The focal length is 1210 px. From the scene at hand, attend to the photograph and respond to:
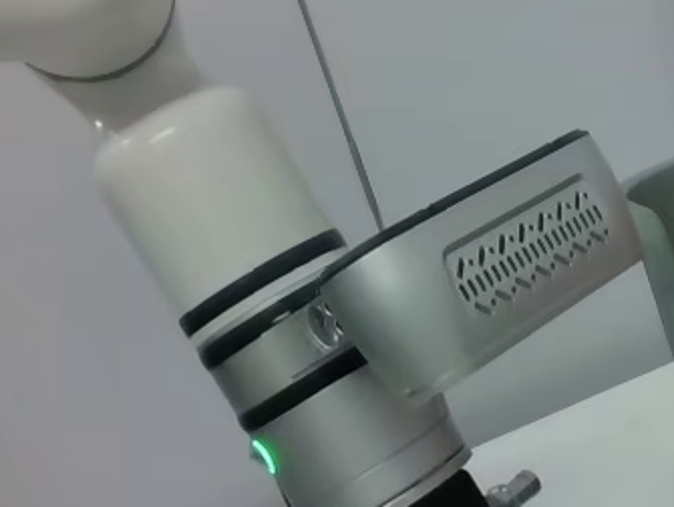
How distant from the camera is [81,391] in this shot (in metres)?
0.766

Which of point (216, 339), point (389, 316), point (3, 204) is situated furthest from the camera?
point (3, 204)

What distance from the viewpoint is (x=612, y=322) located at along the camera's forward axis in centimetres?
82.2

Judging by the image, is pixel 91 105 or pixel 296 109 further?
pixel 296 109

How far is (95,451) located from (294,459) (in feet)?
1.352

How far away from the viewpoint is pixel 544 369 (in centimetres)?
82.1

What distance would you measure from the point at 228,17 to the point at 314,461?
43.1 cm

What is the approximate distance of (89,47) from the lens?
1.346 ft

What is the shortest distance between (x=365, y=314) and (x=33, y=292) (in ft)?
1.486

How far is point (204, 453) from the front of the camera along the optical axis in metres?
0.785

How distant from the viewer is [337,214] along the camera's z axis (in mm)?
786

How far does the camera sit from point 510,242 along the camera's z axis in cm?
34.7

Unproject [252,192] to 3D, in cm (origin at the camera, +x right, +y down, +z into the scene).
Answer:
(-2.7, -2.0, 40.0)

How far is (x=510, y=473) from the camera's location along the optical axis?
0.725 m

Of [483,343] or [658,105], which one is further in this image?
[658,105]

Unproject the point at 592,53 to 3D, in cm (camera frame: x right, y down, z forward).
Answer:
(16.5, -13.0, 78.5)

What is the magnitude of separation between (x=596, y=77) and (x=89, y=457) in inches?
15.84

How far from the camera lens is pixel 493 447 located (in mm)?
771

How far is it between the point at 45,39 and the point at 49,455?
0.417 m

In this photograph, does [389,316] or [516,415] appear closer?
[389,316]

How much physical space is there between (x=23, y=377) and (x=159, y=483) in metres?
0.107

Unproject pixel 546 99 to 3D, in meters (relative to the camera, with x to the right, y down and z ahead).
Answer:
(0.136, -0.100, 0.789)

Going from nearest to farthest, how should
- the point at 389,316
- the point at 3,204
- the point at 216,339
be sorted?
the point at 389,316, the point at 216,339, the point at 3,204
